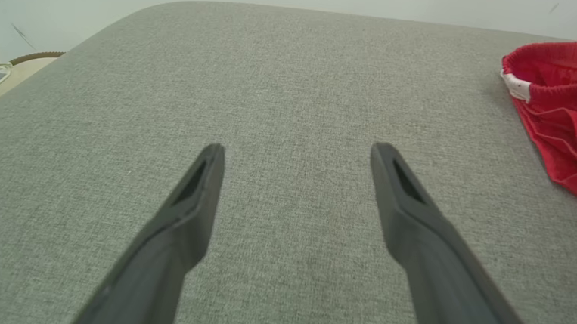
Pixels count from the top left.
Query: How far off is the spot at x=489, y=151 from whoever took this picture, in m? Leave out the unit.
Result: 0.232
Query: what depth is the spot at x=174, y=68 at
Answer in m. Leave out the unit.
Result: 0.307
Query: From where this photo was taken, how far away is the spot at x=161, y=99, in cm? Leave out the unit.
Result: 27.5
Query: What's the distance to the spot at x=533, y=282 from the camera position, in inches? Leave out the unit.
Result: 7.0
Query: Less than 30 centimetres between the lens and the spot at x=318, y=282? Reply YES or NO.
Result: YES
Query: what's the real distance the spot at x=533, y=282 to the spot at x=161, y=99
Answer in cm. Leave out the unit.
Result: 25.5
